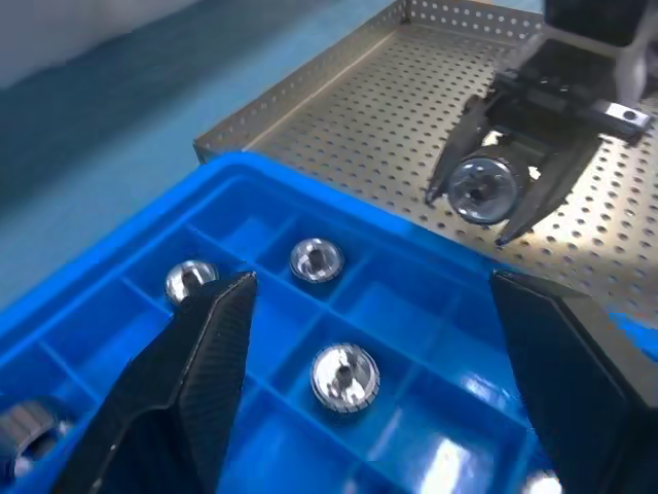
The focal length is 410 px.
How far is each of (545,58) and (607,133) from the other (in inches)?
1.94

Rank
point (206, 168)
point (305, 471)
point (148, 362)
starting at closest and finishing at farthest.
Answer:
1. point (148, 362)
2. point (305, 471)
3. point (206, 168)

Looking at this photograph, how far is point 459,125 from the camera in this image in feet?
0.78

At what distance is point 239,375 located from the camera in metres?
0.09

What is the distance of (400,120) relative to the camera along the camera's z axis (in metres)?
0.42

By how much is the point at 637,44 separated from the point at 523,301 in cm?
17.2

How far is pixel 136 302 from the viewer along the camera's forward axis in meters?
0.25

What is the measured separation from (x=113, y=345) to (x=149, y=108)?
1.066 ft

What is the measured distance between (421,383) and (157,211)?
19.0cm

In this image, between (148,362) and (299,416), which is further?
(299,416)

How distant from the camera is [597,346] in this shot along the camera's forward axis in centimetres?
6.5

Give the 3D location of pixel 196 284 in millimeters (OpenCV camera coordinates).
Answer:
(-82, 21, 256)

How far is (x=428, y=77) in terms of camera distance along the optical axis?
0.48 m

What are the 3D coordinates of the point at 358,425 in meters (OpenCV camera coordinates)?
(0.016, 0.089, 0.207)

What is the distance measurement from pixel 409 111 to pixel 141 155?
282 millimetres

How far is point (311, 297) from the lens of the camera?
0.23 m

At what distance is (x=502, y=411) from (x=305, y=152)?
287mm

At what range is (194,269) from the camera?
0.859 ft

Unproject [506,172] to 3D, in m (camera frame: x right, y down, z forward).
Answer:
(0.090, -0.040, 0.203)

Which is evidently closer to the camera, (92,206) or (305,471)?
(305,471)

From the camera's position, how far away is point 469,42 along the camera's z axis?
0.53 meters

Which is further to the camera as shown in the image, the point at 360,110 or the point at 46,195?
the point at 360,110

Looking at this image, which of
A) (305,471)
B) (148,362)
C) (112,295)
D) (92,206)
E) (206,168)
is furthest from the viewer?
(92,206)
